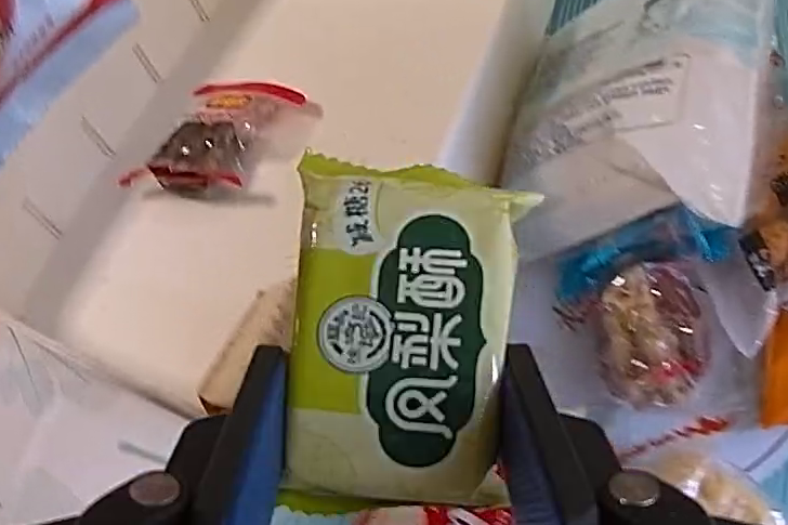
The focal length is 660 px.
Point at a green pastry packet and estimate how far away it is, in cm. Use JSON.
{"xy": [405, 333], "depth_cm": 11.1}
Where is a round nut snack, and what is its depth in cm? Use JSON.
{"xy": [648, 323], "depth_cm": 21.6}
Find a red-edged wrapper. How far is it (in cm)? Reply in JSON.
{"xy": [215, 149], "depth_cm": 33.1}
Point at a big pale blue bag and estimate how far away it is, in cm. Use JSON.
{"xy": [659, 95], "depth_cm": 18.2}
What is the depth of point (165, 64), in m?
0.401
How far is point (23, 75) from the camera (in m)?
0.133
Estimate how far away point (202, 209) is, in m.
0.334
